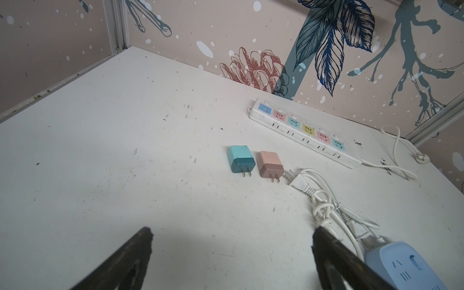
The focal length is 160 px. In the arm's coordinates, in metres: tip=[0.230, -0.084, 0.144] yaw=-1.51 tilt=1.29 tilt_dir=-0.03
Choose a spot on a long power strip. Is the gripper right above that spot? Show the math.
Long power strip: at (316, 138)
Going straight down, the gripper lands at: (192, 280)
Gap right in the image ≈ 0.266 m
Gap up in the image ≈ 0.271 m
Image right, in the arm's axes = (cos(yaw), sin(yaw)) = (cos(-1.51), sin(-1.51)) = (0.061, -0.998)
Image up, in the arm's axes = (-sin(yaw), cos(yaw)) = (0.998, 0.061)
Move = gap right · image right + gap up · image up = 0.266 · (0.061, -0.998) + 0.271 · (0.998, 0.061) = (0.287, -0.249) m
New position = tip + move = (0.230, -0.084) + (0.287, -0.249) = (0.517, -0.333) m
Length of the move = √(0.287² + (-0.249)²) = 0.380 m
Lined up (within 0.02 m)? 0.380 ≥ 0.02, so no
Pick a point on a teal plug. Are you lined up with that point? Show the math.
Teal plug: at (242, 162)
Going straight down, the gripper lands at: (192, 280)
Gap right in the image ≈ 0.059 m
Gap up in the image ≈ 0.154 m
Image right, in the arm's axes = (cos(yaw), sin(yaw)) = (cos(-1.51), sin(-1.51)) = (0.061, -0.998)
Image up, in the arm's axes = (-sin(yaw), cos(yaw)) = (0.998, 0.061)
Move = gap right · image right + gap up · image up = 0.059 · (0.061, -0.998) + 0.154 · (0.998, 0.061) = (0.157, -0.049) m
New position = tip + move = (0.230, -0.084) + (0.157, -0.049) = (0.387, -0.133) m
Length of the move = √(0.157² + (-0.049)²) = 0.164 m
Lined up (within 0.02 m)? 0.164 ≥ 0.02, so no
